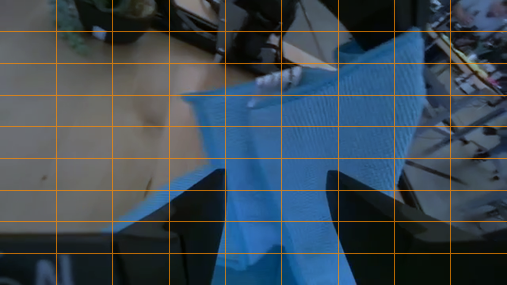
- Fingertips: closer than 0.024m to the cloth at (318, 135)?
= No.
